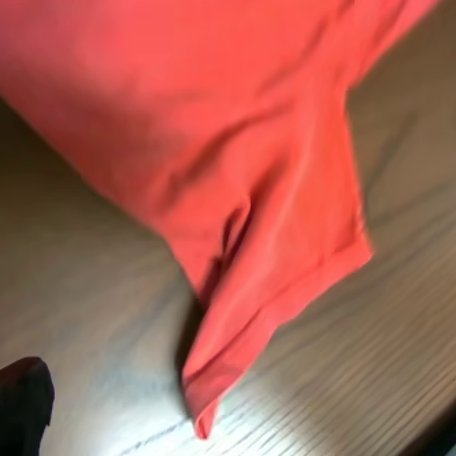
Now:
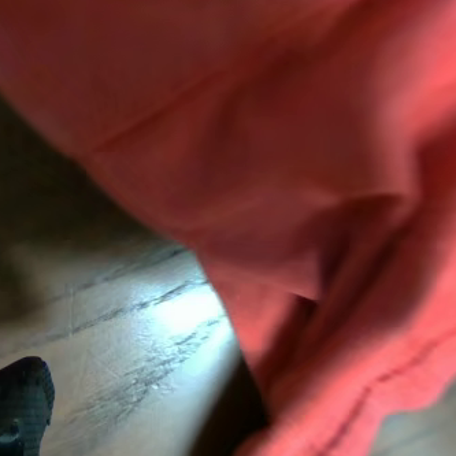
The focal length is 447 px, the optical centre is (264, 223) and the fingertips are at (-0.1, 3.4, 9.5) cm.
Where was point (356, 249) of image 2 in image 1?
[231, 235]
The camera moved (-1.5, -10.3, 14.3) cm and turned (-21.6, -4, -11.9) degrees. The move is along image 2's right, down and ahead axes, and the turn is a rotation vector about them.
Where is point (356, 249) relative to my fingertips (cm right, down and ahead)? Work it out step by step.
Match in image 1: (231, 235)
Lens distortion: small
Corrected for the turn = (231, 235) rotated by (21.6, 4, 11.9) degrees = (278, 57)
Shift in y = 57 - 249 = -192 px
Pixels from centre = 57 - 223 = -166 px
Depth = (focal length * move down - pixels from centre * move ahead) / shift = (447 * (-10.3) - (-166) * 14.3) / (-192) = (-4604.1 - (-2373.8)) / (-192) = -2230.3 / (-192) = 11.6 cm
Right of the camera = (x - centre x) * depth / focal length = (356 - 264) * 11.6 / 447 = 2.4 cm
Down from the camera = (y - centre y) * depth / focal length = (249 - 223) * 11.6 / 447 = 0.7 cm
Offset = (right, down, depth) - fingertips = (2.4, 0.7, 11.6) - (-0.1, 3.4, 9.5) = (2.5, -2.7, 2.1) cm
Is that point where the fingertips would close? no
